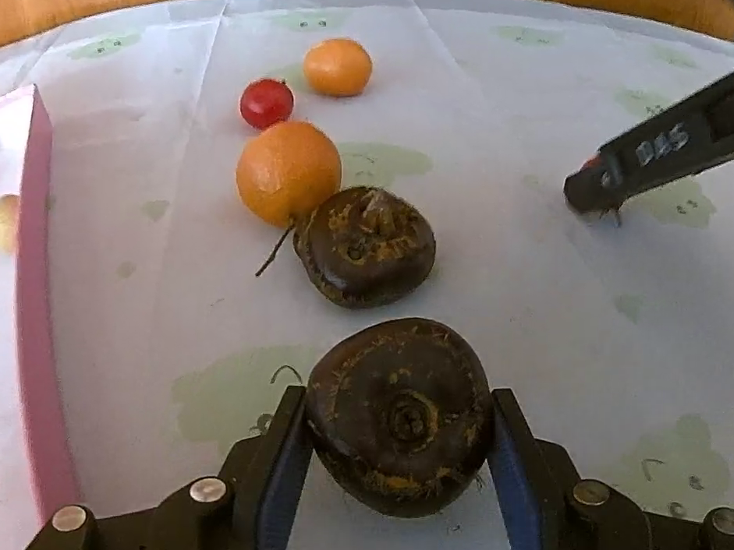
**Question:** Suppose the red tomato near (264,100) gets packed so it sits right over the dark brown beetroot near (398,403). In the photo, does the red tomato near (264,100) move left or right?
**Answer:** Right

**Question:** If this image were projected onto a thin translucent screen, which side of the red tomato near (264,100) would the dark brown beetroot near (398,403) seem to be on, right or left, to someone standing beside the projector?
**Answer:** Right

